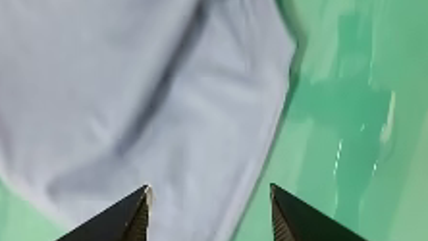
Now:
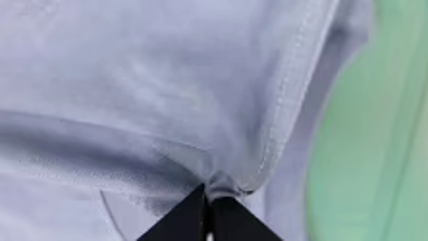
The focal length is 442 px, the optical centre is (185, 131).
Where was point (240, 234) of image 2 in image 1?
on the gripper
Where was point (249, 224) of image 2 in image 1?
on the gripper
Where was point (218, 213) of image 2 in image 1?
on the gripper
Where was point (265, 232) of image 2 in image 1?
on the gripper
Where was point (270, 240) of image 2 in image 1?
on the gripper
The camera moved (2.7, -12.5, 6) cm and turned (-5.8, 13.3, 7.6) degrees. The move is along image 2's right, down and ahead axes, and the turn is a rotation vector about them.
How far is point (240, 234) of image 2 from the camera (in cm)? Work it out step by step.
Match in image 1: it moves with the camera, so can't triangulate
Estimated depth ≈ 12.2 cm
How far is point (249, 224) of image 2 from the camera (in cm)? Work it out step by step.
Match in image 1: it moves with the camera, so can't triangulate
Estimated depth ≈ 12.8 cm
